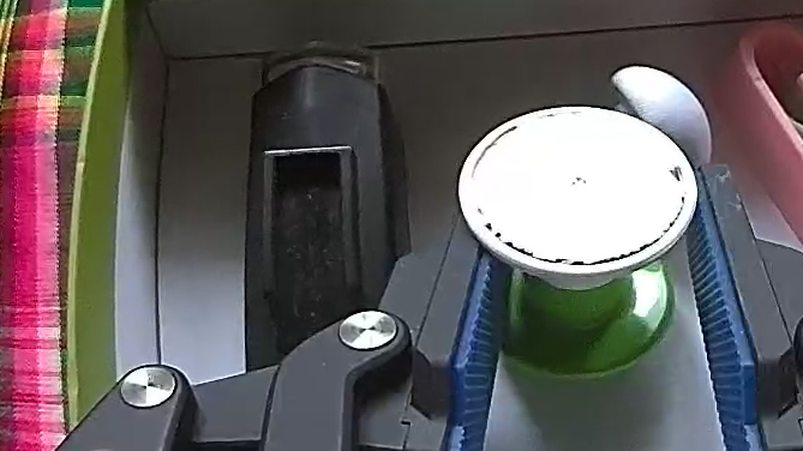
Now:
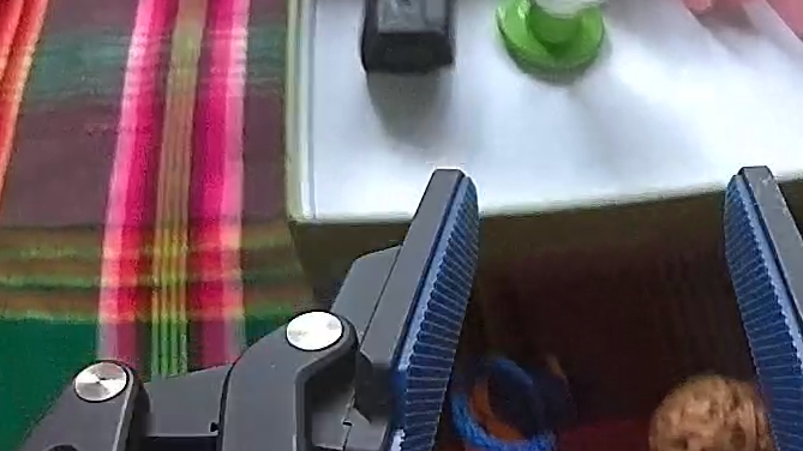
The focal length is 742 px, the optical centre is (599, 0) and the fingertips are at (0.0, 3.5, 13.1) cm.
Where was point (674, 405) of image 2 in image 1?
out of view
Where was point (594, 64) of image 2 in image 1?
[644, 352]
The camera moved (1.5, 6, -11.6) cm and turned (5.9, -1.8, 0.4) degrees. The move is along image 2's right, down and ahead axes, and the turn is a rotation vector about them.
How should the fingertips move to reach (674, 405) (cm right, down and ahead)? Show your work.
In image 1: out of view, so can't triangulate
Estimated depth ~ 14.1 cm
Right of the camera ~ 1.6 cm
Down from the camera ~ 8.7 cm
From the fingertips = (right, down, depth) - fingertips = (1.6, 8.7, 14.1) - (0.0, 3.5, 13.1) = (1.6, 5.2, 1.0) cm
Is that point where the fingertips would close? no
